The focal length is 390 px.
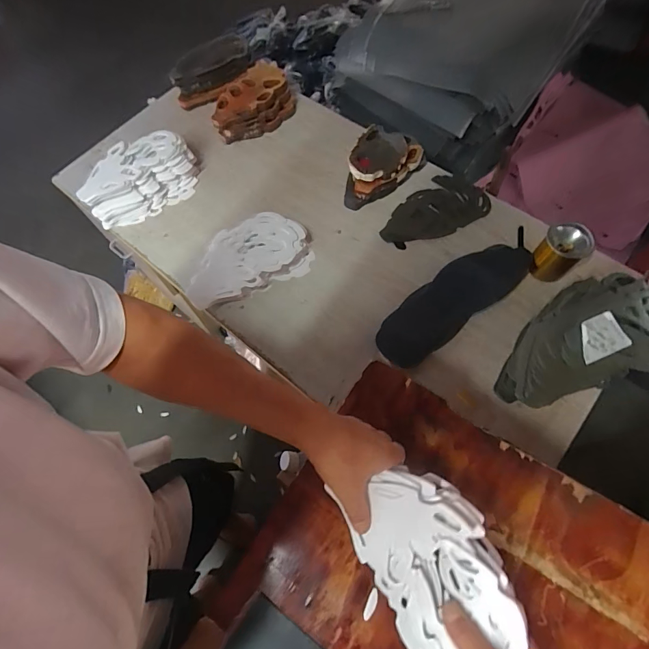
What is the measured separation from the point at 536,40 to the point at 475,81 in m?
0.192

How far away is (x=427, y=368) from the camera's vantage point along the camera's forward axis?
0.686 m

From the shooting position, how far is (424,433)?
1.692ft

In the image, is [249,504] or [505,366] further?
[249,504]

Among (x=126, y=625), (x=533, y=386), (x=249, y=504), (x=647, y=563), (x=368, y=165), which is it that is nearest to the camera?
(x=126, y=625)

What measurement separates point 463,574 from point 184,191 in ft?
2.825

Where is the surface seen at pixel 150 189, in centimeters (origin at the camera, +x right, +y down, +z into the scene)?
(-37.1, -28.9, 80.9)

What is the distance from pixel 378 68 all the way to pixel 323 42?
66.0 centimetres

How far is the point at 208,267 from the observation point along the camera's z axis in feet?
2.334

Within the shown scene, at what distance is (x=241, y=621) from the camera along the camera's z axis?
434 millimetres

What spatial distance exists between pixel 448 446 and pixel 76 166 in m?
1.011

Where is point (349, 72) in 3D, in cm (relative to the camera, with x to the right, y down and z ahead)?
(9.1, -92.6, 141.9)

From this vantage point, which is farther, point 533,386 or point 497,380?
point 497,380

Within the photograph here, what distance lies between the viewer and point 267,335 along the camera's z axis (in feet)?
2.364

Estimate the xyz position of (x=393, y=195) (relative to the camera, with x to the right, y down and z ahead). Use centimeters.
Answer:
(14.6, -27.6, 83.0)

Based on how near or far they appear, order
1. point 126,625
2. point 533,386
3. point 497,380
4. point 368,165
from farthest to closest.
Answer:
point 368,165 → point 497,380 → point 533,386 → point 126,625

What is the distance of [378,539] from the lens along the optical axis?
1.399 feet

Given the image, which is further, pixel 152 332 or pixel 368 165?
pixel 368 165

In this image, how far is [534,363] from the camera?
56.0cm

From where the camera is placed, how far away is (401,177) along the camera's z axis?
822 mm

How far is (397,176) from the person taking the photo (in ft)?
2.623

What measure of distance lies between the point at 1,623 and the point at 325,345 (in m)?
0.546

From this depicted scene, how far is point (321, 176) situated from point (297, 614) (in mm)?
776
